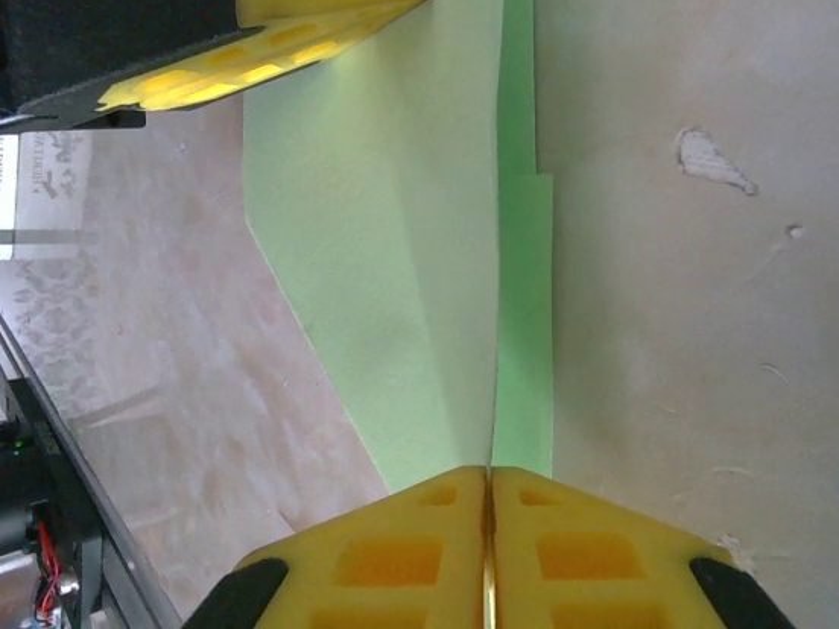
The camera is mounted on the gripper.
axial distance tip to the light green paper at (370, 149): 0.056 meters.
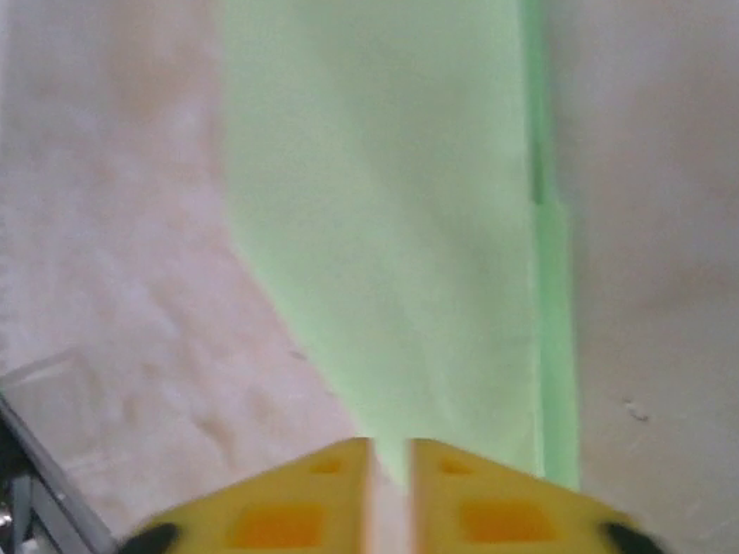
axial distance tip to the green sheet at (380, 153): 0.048 meters.
